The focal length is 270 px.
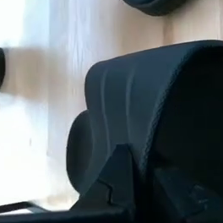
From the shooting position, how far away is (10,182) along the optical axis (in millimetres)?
425

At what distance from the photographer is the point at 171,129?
0.402ft

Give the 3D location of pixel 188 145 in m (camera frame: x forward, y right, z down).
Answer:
(0.123, 0.035, 0.015)

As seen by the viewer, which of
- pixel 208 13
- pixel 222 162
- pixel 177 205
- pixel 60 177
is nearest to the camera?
pixel 177 205

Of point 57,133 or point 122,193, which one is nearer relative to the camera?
point 122,193

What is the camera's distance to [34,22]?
382 millimetres

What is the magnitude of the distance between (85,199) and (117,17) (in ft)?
0.711

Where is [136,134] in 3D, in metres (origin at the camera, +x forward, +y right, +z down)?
(0.099, 0.009, 0.008)

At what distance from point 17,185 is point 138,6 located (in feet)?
1.052

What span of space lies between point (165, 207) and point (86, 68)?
229mm

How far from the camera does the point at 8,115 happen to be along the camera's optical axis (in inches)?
17.49

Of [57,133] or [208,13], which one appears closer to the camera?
[208,13]

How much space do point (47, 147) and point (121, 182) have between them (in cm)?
28.1

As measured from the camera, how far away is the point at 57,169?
323mm

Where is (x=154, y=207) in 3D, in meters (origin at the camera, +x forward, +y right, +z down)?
(0.083, 0.013, 0.029)

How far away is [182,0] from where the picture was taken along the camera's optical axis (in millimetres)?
193

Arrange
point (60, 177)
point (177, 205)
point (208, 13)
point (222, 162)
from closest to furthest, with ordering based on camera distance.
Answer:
point (177, 205) → point (222, 162) → point (208, 13) → point (60, 177)

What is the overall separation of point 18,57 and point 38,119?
0.120 meters

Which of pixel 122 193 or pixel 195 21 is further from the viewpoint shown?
pixel 195 21

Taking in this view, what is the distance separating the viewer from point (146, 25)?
0.742 feet

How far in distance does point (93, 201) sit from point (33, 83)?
33.5cm

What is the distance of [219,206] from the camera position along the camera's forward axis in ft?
0.201

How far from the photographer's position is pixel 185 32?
19.7cm
